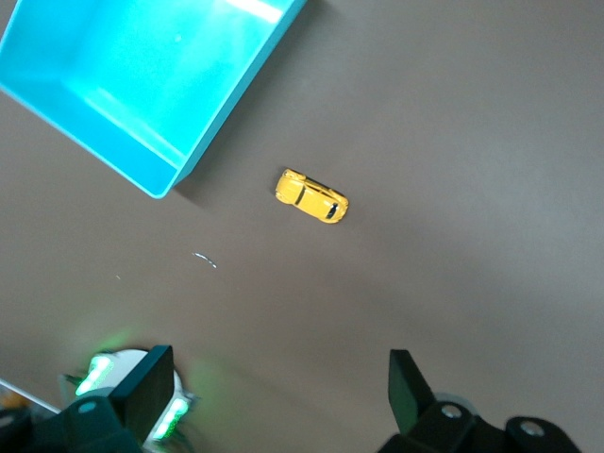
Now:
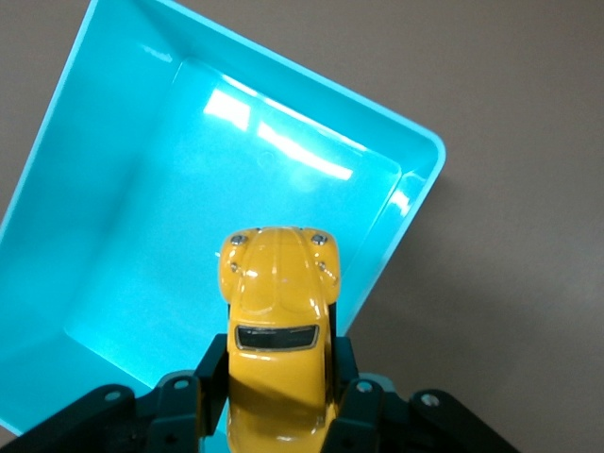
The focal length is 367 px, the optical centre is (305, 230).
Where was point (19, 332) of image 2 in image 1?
[34, 64]
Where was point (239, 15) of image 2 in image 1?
out of view
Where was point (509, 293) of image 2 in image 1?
[360, 92]
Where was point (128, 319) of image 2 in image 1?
[110, 78]
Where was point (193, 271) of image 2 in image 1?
[159, 48]
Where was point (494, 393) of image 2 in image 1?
[341, 156]
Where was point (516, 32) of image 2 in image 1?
out of view
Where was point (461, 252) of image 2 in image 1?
[336, 61]
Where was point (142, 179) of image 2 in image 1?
out of view
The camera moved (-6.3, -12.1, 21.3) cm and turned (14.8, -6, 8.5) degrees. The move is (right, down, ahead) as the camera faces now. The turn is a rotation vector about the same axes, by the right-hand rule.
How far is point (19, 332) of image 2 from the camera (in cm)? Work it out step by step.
Match in image 1: (34, 64)
Lens distortion: small
Corrected for the turn = (34, 64) rotated by (-14.8, 6, -8.5) degrees = (92, 208)
Disparity in y = 208 − 332 = -124 px
Pixels from centre = 208 − 230 = -22 px
Depth = (focal length × move down − pixels from centre × move ahead) / disparity = (367 × (-12.1) − (-22) × 21.3) / (-124) = (-4440.7 − (-468.6)) / (-124) = -3972.1 / (-124) = 32.0 cm
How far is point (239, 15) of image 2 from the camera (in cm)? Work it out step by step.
Match in image 1: out of view, so can't triangulate
Depth by eye ≈ 31.7 cm
